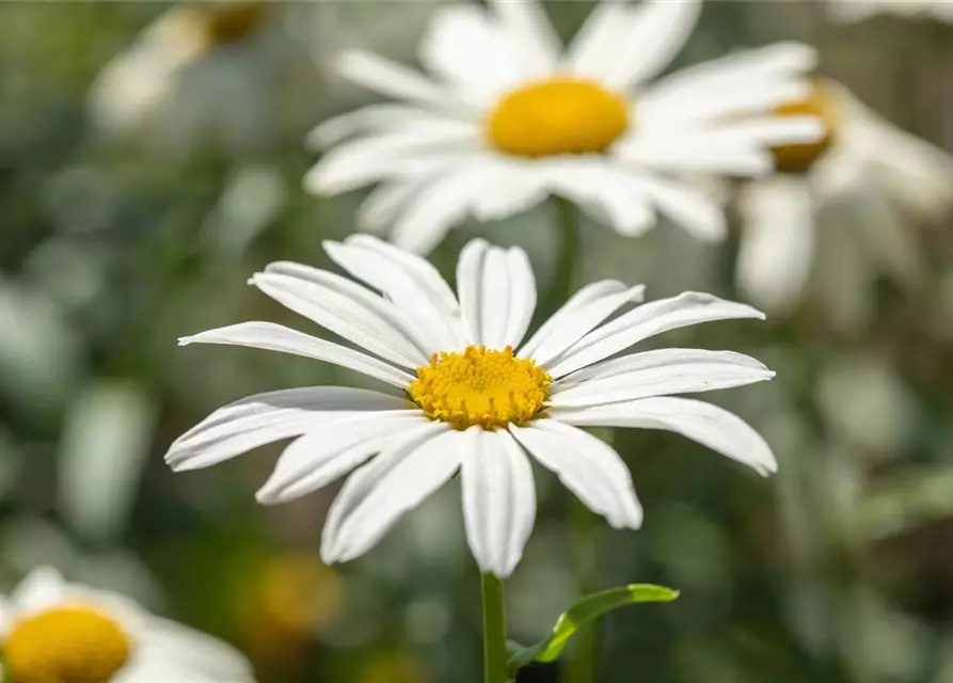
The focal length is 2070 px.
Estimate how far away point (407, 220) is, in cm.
34.2
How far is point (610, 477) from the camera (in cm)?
21.7
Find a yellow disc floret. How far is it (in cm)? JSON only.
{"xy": [480, 387], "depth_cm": 23.8}
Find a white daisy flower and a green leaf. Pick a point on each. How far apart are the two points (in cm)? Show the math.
White daisy flower: at (469, 393), depth ≈ 23.8 cm
Green leaf: at (587, 616), depth ≈ 22.3 cm
Gap across the image ≈ 2.7 cm
Depth gap = 23.8 - 22.3 = 1.5 cm
Total distance = √(gap across the image² + depth gap²) = √(2.7² + 1.5²) = 3.1 cm
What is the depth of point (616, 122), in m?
0.357
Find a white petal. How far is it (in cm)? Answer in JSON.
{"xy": [270, 421], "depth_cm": 22.8}
